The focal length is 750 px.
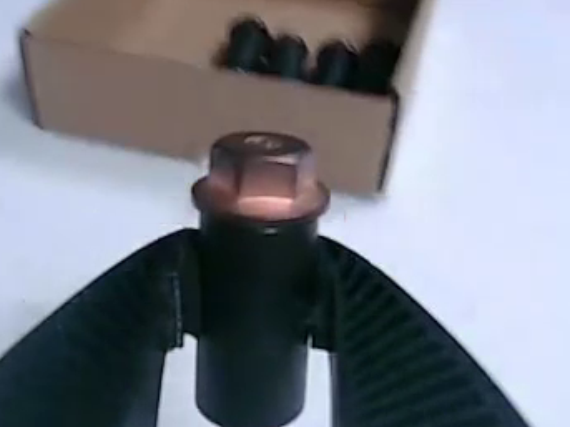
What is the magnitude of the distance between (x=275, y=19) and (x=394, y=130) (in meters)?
0.145

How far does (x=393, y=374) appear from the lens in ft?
0.327

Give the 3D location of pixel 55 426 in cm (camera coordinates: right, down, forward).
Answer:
(-2.6, 2.4, 8.8)

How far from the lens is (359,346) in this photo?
10.6cm

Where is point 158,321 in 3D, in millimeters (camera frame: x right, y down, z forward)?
(-19, 16, 112)

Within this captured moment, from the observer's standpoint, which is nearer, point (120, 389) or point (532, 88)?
point (120, 389)

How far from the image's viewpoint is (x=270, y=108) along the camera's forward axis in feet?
0.900

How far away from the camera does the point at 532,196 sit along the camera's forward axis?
0.298 meters

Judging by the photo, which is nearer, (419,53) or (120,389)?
(120,389)

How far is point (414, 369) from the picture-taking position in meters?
0.100

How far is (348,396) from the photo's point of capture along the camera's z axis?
9.6cm

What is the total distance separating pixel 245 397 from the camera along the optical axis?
129 millimetres

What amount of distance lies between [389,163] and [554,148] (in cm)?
8.7

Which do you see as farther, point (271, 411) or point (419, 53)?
point (419, 53)

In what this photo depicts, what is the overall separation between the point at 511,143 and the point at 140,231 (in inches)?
6.35

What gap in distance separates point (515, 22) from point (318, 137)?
177 millimetres

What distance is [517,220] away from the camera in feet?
0.947
